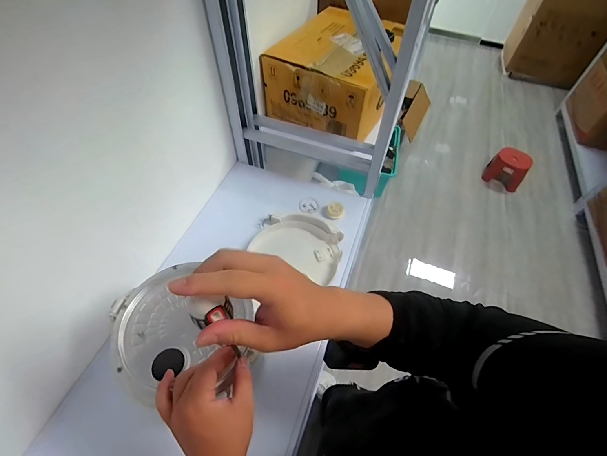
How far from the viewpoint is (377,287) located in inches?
71.49

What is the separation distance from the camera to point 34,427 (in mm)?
519

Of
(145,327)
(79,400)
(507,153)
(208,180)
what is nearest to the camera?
(145,327)

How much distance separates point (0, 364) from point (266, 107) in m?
0.866

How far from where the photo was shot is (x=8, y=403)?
1.617ft

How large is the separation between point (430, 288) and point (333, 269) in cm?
162.1

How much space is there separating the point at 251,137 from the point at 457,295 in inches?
66.64

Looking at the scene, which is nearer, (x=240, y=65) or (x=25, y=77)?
(x=25, y=77)

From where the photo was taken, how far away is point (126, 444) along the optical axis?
540 millimetres

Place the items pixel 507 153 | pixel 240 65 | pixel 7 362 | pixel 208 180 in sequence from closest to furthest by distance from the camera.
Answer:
pixel 7 362
pixel 240 65
pixel 208 180
pixel 507 153

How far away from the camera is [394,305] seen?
35.4 centimetres

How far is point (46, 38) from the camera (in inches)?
18.57

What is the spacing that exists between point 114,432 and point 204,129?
63.1 cm

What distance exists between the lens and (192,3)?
0.588m

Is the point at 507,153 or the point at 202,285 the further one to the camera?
the point at 507,153

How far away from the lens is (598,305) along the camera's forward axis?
167.7 centimetres

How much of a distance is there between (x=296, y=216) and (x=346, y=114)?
336 millimetres

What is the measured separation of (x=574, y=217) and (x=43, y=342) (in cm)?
266.9

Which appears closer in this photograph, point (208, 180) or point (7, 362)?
point (7, 362)

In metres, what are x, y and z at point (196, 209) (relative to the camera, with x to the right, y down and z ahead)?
(-0.272, -0.048, 0.801)

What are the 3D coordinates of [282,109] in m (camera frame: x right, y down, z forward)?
(-0.064, -0.374, 0.979)

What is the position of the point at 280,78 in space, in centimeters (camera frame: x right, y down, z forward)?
(-6.6, -43.5, 90.3)

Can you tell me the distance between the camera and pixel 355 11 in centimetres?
54.0
